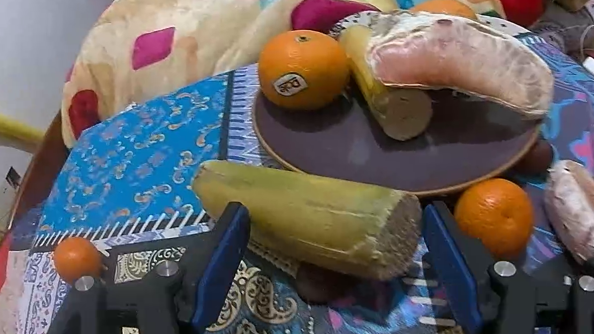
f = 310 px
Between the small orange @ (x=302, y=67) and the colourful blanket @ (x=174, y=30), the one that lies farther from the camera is the colourful blanket.
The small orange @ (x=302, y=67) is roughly 6 centimetres across.
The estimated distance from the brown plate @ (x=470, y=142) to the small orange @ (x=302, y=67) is 11 centimetres.
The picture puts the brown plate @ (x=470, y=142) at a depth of 17 centimetres.
